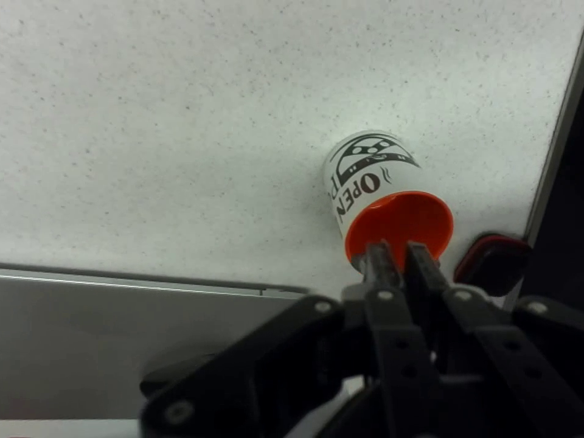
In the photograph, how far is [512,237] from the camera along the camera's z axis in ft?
1.548

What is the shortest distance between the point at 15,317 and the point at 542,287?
22.57 inches

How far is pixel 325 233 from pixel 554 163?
0.761ft

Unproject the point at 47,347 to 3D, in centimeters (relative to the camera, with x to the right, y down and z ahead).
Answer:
(-25.3, 13.3, 47.5)

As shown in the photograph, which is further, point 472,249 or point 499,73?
point 472,249

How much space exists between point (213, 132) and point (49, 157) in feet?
0.428

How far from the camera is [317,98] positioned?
0.358 meters

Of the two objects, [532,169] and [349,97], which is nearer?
[349,97]

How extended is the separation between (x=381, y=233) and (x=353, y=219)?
0.055 m

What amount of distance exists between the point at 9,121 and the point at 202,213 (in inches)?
6.33

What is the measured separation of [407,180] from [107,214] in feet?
0.859

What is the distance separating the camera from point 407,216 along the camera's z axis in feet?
1.141

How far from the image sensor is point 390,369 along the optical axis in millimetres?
89

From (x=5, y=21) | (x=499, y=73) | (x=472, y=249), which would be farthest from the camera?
(x=472, y=249)

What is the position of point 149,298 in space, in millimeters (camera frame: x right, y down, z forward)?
(-140, 79, 449)

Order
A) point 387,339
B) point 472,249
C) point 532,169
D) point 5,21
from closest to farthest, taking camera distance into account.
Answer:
point 387,339
point 5,21
point 532,169
point 472,249

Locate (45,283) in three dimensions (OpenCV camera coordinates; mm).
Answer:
(-226, 60, 423)

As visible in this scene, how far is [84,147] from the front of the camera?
362 millimetres

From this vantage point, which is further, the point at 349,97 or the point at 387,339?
the point at 349,97

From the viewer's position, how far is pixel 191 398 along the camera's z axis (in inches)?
3.53

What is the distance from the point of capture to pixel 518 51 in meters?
0.352

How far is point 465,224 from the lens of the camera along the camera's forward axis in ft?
1.507

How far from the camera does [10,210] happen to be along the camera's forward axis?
1.277ft
